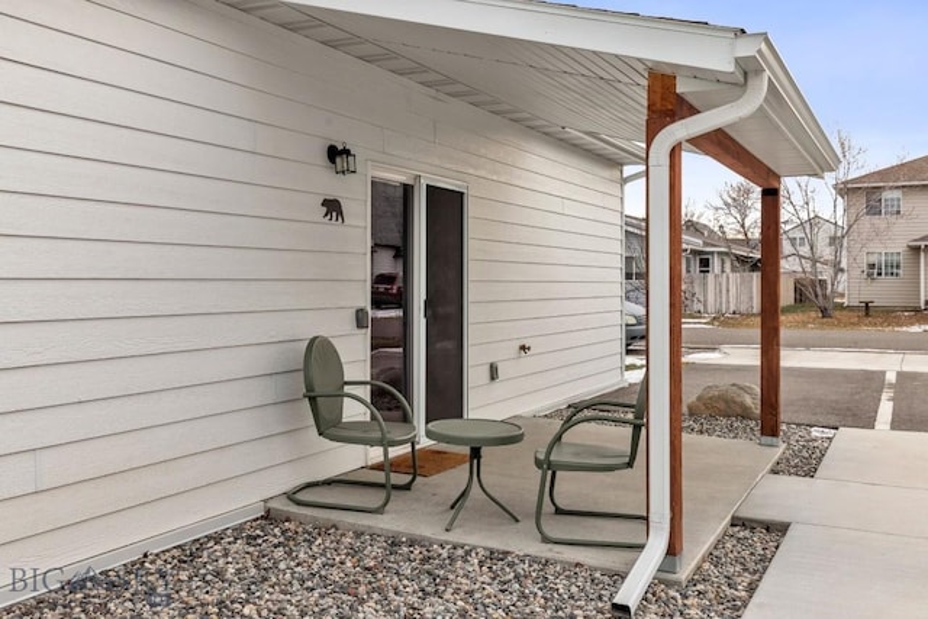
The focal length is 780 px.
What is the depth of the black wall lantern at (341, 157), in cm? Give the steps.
Endpoints: (342, 144), (342, 175)
True size ≈ 19.1 cm
Size in the image = 175 - 144 = 31 px
Depth = focal length * true size / size in the image = 780 * 19.1 / 31 = 480.6 cm
